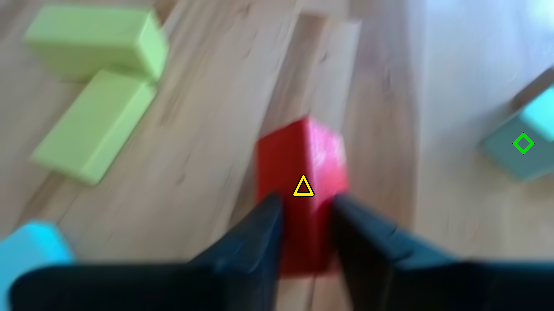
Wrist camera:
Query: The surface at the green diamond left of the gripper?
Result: No
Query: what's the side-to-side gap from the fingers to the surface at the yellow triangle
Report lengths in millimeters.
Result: Something like 3mm left.
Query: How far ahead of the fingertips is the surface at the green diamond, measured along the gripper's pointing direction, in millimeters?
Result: Around 17mm forward.
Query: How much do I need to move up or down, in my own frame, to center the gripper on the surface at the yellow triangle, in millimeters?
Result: Looks like 14mm up.
